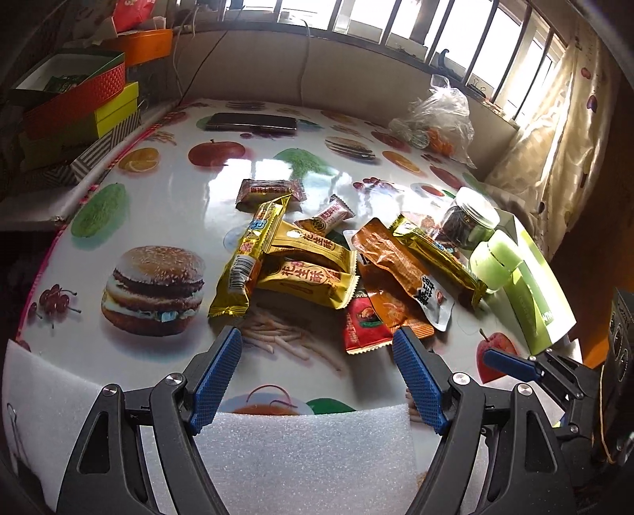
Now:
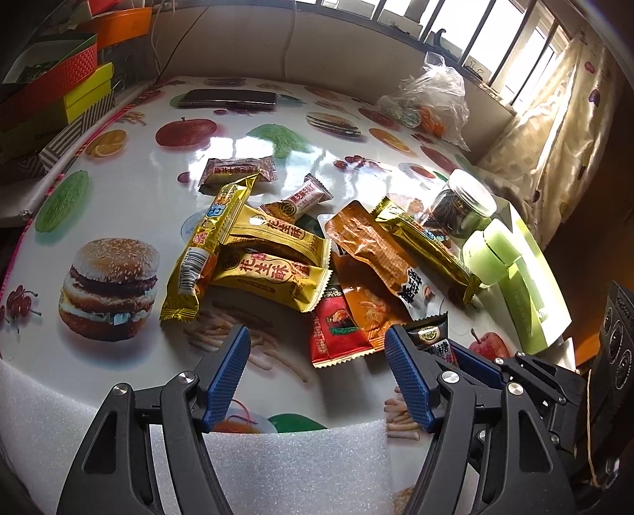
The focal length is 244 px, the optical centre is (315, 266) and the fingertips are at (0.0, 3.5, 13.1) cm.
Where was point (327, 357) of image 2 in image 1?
[358, 346]
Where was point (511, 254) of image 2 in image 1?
[513, 260]
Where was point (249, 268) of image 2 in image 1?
[290, 273]
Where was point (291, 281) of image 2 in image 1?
[327, 283]
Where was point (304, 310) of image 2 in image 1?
[338, 307]
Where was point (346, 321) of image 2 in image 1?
[373, 317]
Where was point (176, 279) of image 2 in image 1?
[226, 281]
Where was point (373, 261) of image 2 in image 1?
[392, 269]
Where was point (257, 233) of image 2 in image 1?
[295, 244]
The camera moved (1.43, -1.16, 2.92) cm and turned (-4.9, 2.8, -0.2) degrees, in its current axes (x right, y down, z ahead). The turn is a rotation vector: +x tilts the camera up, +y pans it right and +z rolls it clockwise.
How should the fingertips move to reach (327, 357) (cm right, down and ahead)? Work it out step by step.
Same point in image 1: (358, 346)
Lens distortion: small
Without the rotation = (358, 346) rotated by (4.9, -2.8, 0.2) degrees = (345, 323)
Disparity in y = 323 - 357 = -34 px
Pixels from centre = 323 - 266 = 57 px
Depth = (focal length × move down - pixels from centre × move ahead) / disparity = (244 × (-1.16) - 57 × 2.92) / (-34) = (-283.04 - 166.44) / (-34) = -449.48 / (-34) = 13.2 cm
Right of the camera ≈ 0.7 cm
Down from the camera ≈ 5.2 cm
Offset = (right, down, depth) - fingertips = (0.7, 5.2, 13.2) - (0.0, 3.5, 13.1) = (0.7, 1.7, 0.1) cm
Would closing now pinch that exact spot? maybe
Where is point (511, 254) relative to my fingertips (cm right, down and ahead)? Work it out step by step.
Same point in image 1: (513, 260)
Lens distortion: too large to triangulate
Estimated depth ≈ 18.2 cm
Right of the camera ≈ 19.3 cm
Down from the camera ≈ -1.2 cm
Offset = (right, down, depth) - fingertips = (19.3, -1.2, 18.2) - (0.0, 3.5, 13.1) = (19.3, -4.7, 5.1) cm
Would closing now pinch that exact spot? no
